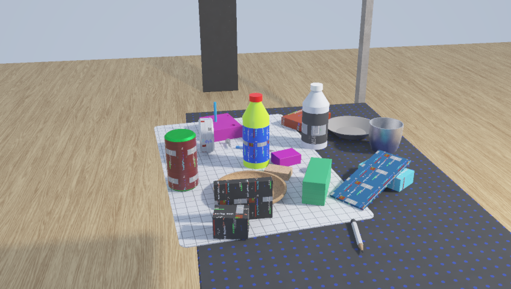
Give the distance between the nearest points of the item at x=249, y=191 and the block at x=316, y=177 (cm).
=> 7.4
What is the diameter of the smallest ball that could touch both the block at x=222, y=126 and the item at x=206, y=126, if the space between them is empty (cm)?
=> 1.0
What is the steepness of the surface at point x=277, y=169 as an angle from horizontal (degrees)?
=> 2
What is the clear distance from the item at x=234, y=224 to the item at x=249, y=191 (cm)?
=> 0.9
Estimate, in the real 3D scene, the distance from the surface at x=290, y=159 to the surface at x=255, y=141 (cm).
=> 9.8
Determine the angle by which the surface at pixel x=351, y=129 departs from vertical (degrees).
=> 89
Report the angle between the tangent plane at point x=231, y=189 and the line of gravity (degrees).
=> 0
